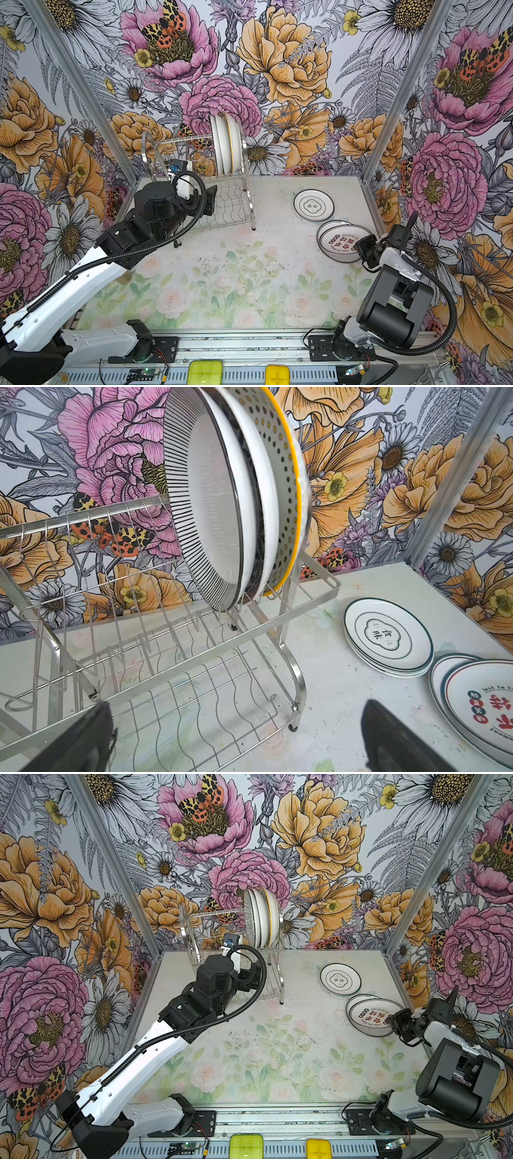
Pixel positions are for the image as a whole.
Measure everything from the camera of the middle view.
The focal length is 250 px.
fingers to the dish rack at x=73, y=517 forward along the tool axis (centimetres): 25
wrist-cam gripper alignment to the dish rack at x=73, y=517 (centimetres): left 20 and up 0
